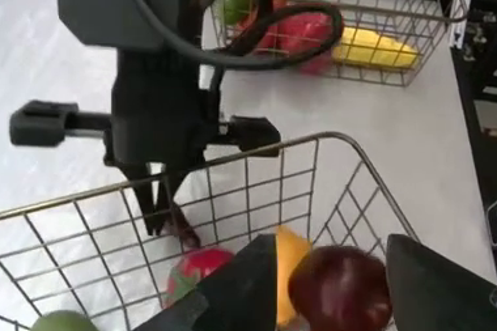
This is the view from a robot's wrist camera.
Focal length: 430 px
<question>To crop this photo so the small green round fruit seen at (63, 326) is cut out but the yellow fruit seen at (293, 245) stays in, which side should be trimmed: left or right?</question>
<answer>left</answer>
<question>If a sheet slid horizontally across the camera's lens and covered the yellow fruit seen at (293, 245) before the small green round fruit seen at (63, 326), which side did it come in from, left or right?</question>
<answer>right</answer>
